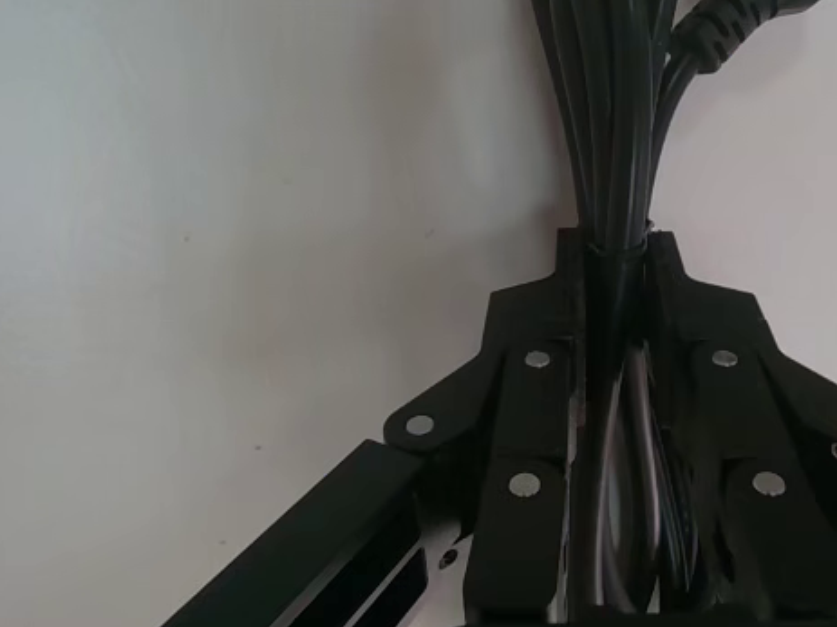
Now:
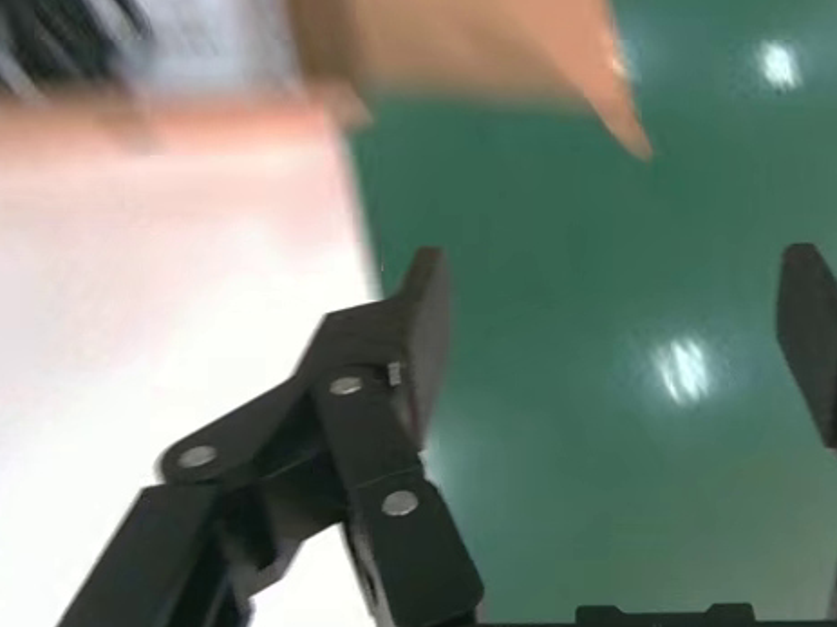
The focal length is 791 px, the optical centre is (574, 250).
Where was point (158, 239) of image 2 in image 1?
out of view
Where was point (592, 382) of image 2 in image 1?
out of view
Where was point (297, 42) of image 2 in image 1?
out of view
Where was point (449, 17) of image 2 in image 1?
out of view
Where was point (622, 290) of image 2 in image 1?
out of view
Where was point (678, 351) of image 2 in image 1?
out of view
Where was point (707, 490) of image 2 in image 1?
out of view
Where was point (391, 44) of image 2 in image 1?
out of view
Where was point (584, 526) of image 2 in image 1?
out of view
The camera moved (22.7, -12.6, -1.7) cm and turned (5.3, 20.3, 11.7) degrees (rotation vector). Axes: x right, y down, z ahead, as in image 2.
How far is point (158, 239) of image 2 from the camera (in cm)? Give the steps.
Match in image 1: out of view, so can't triangulate
Depth by eye ≈ 32.8 cm
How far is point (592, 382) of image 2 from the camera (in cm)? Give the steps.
Match in image 1: out of view, so can't triangulate
Depth by eye ≈ 50.1 cm
